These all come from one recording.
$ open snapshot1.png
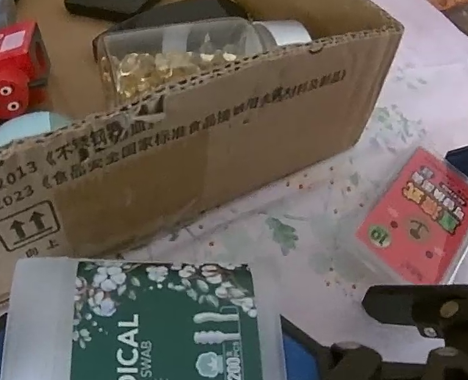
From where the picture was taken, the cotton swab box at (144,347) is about 11.7 cm away.
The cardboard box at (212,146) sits 15.5 cm from the camera.
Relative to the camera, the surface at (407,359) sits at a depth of 17.0 cm.
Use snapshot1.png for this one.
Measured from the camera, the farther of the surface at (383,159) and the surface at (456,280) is the surface at (383,159).
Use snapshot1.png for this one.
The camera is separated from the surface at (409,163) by 22.3 cm.
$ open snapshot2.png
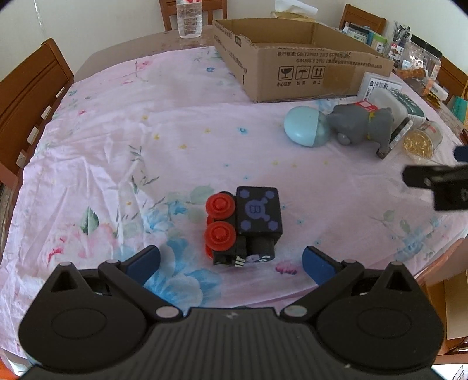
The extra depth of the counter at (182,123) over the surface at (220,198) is 8.6 cm.
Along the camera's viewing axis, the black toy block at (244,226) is 13.1 cm out.
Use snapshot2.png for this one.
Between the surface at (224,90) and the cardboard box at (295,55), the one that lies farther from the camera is the surface at (224,90).
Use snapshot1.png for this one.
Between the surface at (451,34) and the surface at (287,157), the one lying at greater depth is the surface at (451,34).
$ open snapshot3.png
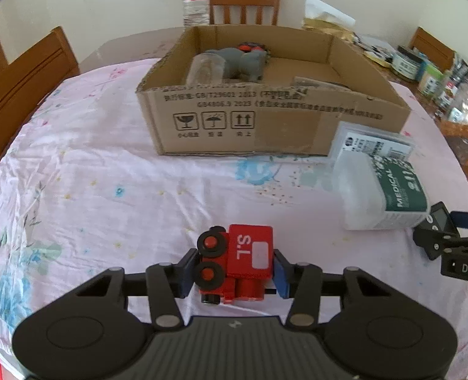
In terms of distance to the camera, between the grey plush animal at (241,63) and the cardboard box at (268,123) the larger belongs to the grey plush animal.
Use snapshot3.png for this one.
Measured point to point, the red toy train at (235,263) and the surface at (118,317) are 8.0 cm apart.
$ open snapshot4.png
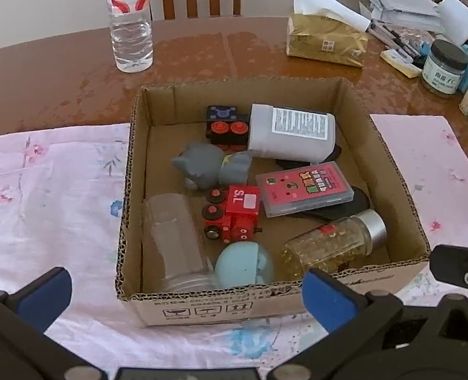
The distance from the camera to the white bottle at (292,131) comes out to 32.6 cm.
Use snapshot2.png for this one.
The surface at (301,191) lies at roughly 17.8 cm from the camera.
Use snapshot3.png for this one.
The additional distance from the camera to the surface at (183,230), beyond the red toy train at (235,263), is 4.7 cm.
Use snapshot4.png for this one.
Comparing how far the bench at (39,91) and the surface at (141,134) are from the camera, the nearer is the surface at (141,134).
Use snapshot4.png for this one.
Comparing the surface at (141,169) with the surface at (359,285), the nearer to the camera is the surface at (359,285).
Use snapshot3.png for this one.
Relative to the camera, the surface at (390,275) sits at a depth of 14.7 cm.
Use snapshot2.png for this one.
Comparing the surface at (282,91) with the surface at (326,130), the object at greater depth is the surface at (282,91).
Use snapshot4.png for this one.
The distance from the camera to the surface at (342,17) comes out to 48.0 cm.
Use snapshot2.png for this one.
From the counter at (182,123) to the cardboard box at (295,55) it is 15.2 cm.
